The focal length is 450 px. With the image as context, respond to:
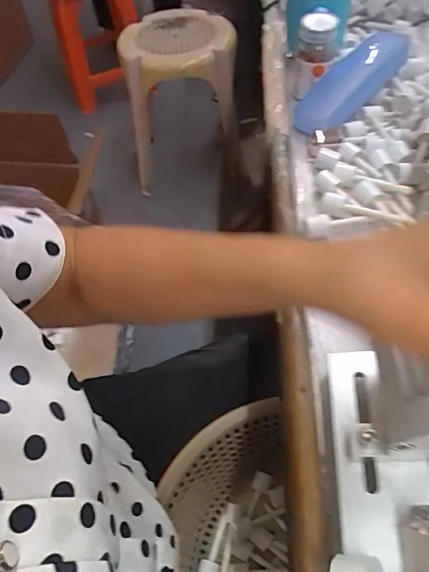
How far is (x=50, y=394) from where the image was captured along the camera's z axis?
23.3cm

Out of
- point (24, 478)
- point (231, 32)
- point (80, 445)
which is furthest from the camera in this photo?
point (231, 32)

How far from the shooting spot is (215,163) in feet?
5.354

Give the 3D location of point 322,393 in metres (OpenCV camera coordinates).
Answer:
(0.079, 0.080, 0.328)

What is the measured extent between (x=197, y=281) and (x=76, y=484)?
0.118 metres

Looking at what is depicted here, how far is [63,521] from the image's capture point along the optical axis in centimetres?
19.7

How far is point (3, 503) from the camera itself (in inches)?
7.37

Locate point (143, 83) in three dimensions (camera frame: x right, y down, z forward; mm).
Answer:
(-213, -604, 1370)

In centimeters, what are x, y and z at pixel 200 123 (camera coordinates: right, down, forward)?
(-4.9, -56.4, 158.8)

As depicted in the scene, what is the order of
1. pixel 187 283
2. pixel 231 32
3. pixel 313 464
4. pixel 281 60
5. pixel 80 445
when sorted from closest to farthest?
pixel 80 445
pixel 187 283
pixel 313 464
pixel 281 60
pixel 231 32

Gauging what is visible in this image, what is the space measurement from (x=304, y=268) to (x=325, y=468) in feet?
0.542

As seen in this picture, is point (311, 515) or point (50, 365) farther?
point (311, 515)

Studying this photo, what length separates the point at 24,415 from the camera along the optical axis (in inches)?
8.34

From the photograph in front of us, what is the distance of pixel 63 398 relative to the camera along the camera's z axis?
237mm

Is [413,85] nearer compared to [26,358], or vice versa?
[26,358]

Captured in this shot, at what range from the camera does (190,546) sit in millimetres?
502

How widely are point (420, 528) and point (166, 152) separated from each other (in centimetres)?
159.5

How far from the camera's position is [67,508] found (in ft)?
0.659

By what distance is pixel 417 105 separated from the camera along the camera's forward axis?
48.5 centimetres

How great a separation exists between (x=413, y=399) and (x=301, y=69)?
1.370ft

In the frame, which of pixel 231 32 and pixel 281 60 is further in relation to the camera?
pixel 231 32

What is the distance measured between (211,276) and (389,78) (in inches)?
16.05

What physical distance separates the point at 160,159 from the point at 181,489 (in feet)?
4.707
